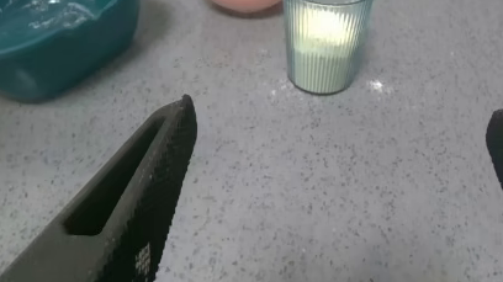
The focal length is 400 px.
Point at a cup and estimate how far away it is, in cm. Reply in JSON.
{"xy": [329, 27], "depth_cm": 34.8}
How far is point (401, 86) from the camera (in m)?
0.43
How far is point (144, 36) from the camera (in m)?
0.47
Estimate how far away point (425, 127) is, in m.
0.39
